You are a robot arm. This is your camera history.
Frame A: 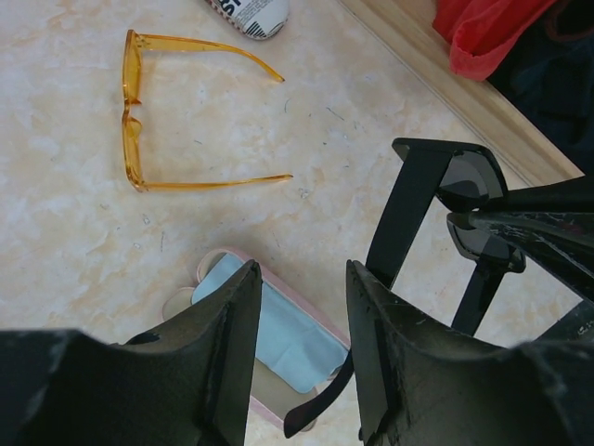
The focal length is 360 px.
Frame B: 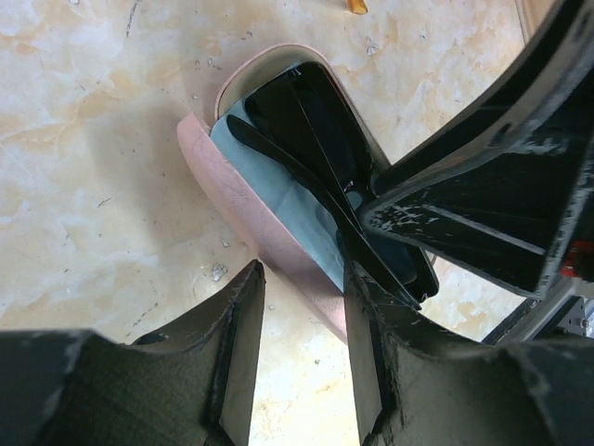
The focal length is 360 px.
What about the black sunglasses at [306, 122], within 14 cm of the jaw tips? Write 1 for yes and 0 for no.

1

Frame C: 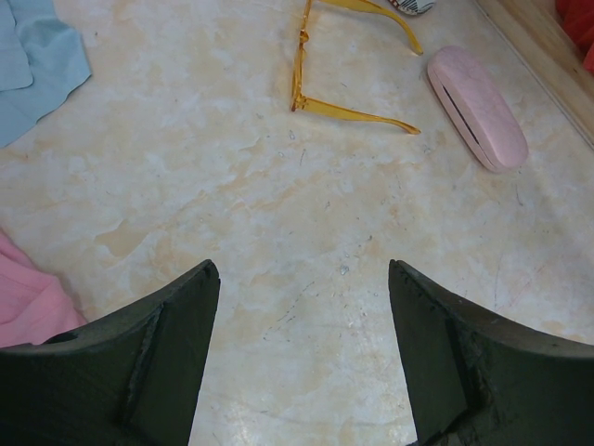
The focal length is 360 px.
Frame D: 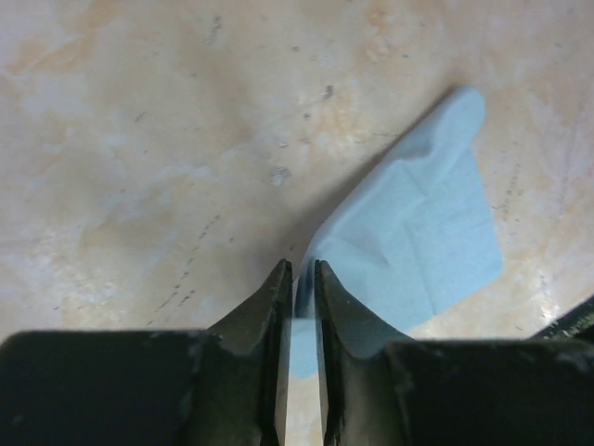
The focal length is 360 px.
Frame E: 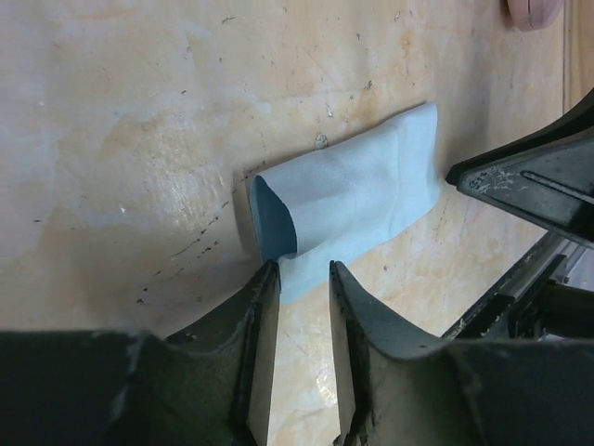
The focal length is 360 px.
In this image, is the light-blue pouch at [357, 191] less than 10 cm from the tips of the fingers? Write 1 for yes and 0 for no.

1

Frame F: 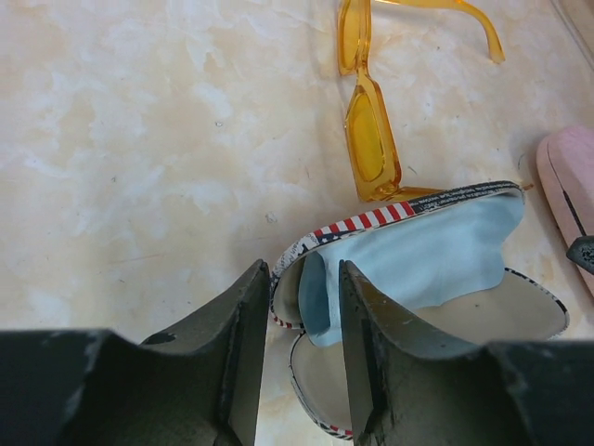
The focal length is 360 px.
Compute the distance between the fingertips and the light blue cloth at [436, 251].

~9.2 cm

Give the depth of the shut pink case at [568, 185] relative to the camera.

~25.1 cm

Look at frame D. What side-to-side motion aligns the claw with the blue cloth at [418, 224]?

Right 5.9 cm

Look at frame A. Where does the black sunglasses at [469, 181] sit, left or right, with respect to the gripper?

Right

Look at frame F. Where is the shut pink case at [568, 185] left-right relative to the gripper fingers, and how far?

Right 18.5 cm

